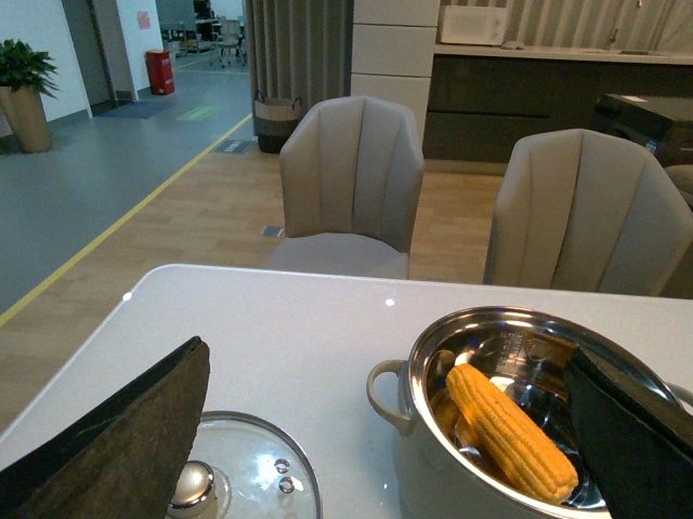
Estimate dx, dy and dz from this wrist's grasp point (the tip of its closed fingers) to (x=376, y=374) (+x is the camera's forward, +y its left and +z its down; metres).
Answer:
(0.317, -0.020, 0.084)

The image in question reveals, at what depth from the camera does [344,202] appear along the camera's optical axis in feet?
5.180

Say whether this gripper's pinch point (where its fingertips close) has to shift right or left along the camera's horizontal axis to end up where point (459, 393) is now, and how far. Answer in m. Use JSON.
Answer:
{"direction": "right", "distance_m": 0.106}

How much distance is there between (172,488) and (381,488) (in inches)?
16.47

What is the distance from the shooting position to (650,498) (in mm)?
75

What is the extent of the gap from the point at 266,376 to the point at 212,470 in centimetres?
19.0

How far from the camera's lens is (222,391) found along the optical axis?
1.836 feet

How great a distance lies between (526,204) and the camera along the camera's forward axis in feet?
3.716

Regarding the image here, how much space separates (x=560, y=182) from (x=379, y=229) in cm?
62.2

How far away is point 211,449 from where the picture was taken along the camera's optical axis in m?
0.478

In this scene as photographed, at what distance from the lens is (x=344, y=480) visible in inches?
18.09

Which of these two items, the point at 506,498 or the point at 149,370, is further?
the point at 506,498

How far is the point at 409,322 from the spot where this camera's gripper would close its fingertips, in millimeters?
608

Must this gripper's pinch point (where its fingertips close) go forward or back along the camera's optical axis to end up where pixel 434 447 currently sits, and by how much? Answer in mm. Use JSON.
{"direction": "forward", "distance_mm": 242}

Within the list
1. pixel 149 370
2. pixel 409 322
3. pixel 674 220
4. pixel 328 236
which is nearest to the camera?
pixel 149 370

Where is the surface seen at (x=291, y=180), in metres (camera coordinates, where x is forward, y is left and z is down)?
(1.476, 0.185, -0.294)

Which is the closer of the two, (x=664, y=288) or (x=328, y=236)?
(x=664, y=288)

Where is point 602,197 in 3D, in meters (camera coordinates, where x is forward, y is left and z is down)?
(1.124, -0.673, -0.180)

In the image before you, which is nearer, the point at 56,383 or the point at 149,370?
the point at 149,370

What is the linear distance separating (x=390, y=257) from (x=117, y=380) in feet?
3.327

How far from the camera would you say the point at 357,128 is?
1.490 metres

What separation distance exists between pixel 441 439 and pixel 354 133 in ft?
4.258

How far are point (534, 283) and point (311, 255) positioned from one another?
70.2 centimetres

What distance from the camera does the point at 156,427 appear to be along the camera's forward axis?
7.7 cm

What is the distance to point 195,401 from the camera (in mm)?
92

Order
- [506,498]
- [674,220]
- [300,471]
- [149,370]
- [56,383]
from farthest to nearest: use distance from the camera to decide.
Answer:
[674,220], [56,383], [300,471], [506,498], [149,370]

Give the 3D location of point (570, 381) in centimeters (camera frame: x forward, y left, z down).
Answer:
(9.8, -5.1, 2.6)
